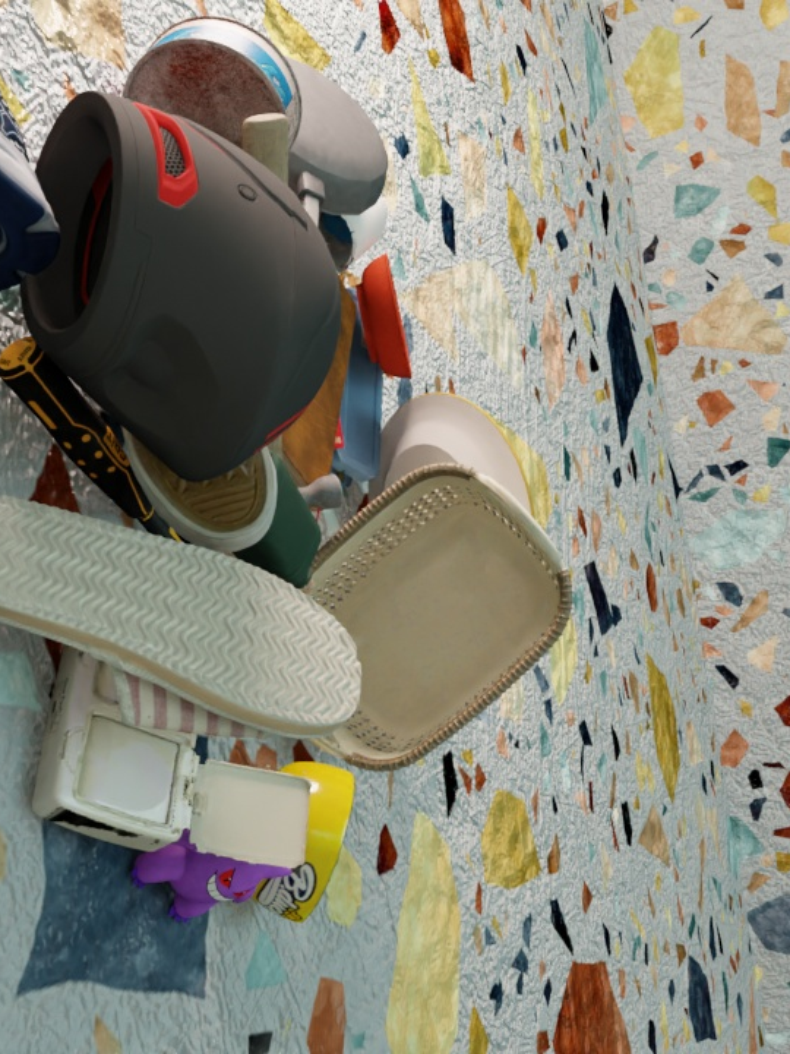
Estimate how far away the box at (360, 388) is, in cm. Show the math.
Edges: (360, 314), (338, 473)
Real span ≈ 15.6 cm
Apparent span = √((360 - 338)² + (473 - 314)²) = 161 px
Focal length ≈ 1340 px
Distance = focal length · real span / apparent span = 1340 · 15.6 / 161 = 129.8 cm
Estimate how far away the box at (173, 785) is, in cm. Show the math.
Edges: (46, 730), (307, 824)
Real span ≈ 17.4 cm
Apparent span = √((307 - 46)² + (824 - 730)²) = 277 px
Distance = focal length · real span / apparent span = 1340 · 17.4 / 277 = 84.2 cm
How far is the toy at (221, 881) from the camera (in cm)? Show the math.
Edges: (131, 875), (291, 870)
Real span ≈ 10.8 cm
Apparent span = √((291 - 131)² + (875 - 870)²) = 160 px
Distance = focal length · real span / apparent span = 1340 · 10.8 / 160 = 90.5 cm
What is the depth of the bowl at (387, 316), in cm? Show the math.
Edges: (377, 257), (402, 379)
Real span ≈ 11.9 cm
Apparent span = √((402 - 377)² + (379 - 257)²) = 125 px
Distance = focal length · real span / apparent span = 1340 · 11.9 / 125 = 127.6 cm
